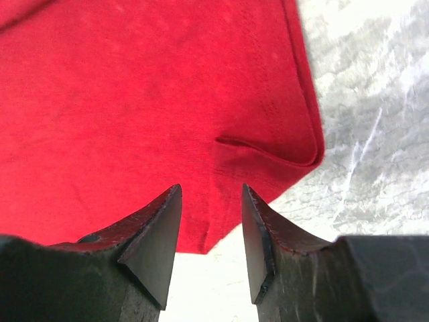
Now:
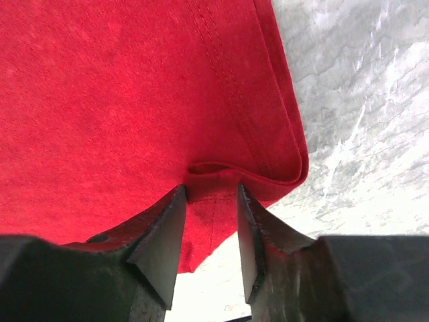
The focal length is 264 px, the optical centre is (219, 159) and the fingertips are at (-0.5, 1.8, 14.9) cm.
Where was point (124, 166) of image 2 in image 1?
[171, 131]
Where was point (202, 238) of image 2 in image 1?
[219, 213]
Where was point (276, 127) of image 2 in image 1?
[295, 113]
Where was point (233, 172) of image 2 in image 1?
[252, 150]
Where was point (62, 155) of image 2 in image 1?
[131, 115]
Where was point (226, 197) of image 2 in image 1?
[243, 174]
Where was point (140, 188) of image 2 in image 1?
[179, 155]
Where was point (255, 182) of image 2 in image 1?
[270, 161]
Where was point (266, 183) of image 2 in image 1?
[281, 163]
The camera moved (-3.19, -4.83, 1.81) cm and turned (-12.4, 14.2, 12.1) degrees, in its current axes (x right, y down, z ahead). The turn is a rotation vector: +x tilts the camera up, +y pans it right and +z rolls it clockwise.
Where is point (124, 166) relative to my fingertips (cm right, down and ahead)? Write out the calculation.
Match in image 1: (171, 131)
Lens distortion: small
Without the rotation = (171, 131) rotated by (12.4, -14.2, -12.1) degrees = (83, 86)
Shift in y = 86 − 166 = -80 px
Pixels from centre = 86 − 159 = -73 px
Depth = (focal length × move down − pixels from centre × move ahead) / shift = (264 × (-4.83) − (-73) × 1.81) / (-80) = (-1275.12 − (-132.13)) / (-80) = -1142.99 / (-80) = 14.3 cm
Right of the camera = (x − centre x) × depth / focal length = (124 − 219) × 14.3 / 264 = -5.1 cm
Down from the camera = (y − centre y) × depth / focal length = (166 − 159) × 14.3 / 264 = 0.4 cm
Offset = (right, down, depth) − fingertips = (-5.1, 0.4, 14.3) − (-0.5, 1.8, 14.9) = (-4.6, -1.4, -0.6) cm
Between the fingers? maybe
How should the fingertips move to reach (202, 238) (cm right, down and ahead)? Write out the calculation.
Match in image 1: (219, 213)
Lens distortion: small
Without the rotation = (219, 213) rotated by (12.4, -14.2, -12.1) degrees = (159, 162)
Shift in y = 162 − 238 = -76 px
Pixels from centre = 162 − 159 = 3 px
Depth = (focal length × move down − pixels from centre × move ahead) / shift = (264 × (-4.83) − 3 × 1.81) / (-76) = (-1275.12 − 5.43) / (-76) = -1280.55 / (-76) = 16.8 cm
Right of the camera = (x − centre x) × depth / focal length = (202 − 219) × 16.8 / 264 = -1.1 cm
Down from the camera = (y − centre y) × depth / focal length = (238 − 159) × 16.8 / 264 = 5.0 cm
Offset = (right, down, depth) − fingertips = (-1.1, 5.0, 16.8) − (-0.5, 1.8, 14.9) = (-0.6, 3.2, 1.9) cm
Between the fingers? no
